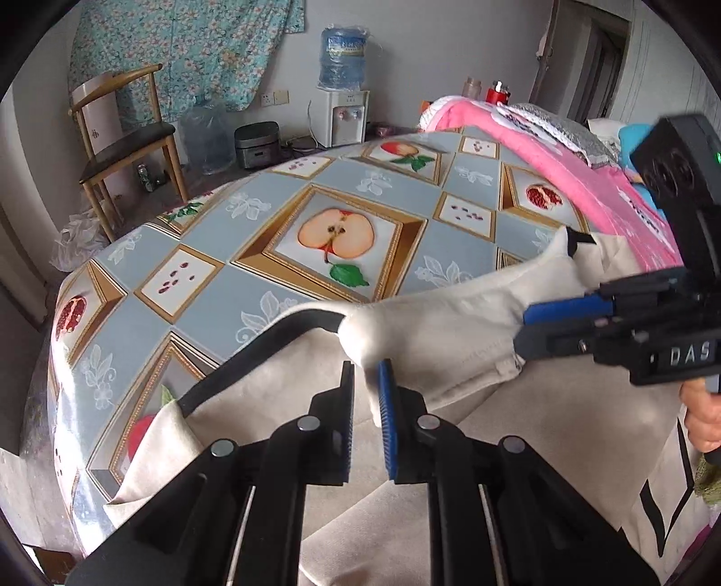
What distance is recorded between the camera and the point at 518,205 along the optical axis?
297 mm

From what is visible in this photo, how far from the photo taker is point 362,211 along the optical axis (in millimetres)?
261

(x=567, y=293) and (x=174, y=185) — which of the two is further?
(x=174, y=185)

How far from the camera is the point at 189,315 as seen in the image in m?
0.178

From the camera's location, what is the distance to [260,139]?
1.092 metres

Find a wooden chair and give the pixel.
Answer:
(122, 135)

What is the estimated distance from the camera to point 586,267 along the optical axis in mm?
211

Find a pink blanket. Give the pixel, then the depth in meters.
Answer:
(563, 149), 0.463 meters

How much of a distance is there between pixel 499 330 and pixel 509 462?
10.5cm

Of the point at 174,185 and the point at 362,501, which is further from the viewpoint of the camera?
the point at 174,185

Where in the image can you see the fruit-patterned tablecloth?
(280,217)

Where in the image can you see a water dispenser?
(343, 104)

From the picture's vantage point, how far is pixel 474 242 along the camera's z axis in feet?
0.816

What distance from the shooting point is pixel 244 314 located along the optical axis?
18.3cm

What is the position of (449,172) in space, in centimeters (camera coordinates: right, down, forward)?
(12.0, -17.7, 33.3)

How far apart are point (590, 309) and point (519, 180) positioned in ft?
0.939

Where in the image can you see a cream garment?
(451,325)

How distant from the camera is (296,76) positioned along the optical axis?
3.837 feet

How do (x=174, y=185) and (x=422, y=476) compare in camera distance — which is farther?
(x=174, y=185)

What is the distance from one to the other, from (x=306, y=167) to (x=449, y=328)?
0.875ft

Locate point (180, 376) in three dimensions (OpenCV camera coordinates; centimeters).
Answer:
(-11.9, 4.8, 15.0)

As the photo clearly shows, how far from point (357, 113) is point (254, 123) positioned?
23.15 inches

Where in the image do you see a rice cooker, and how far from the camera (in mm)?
(257,144), 1104 mm
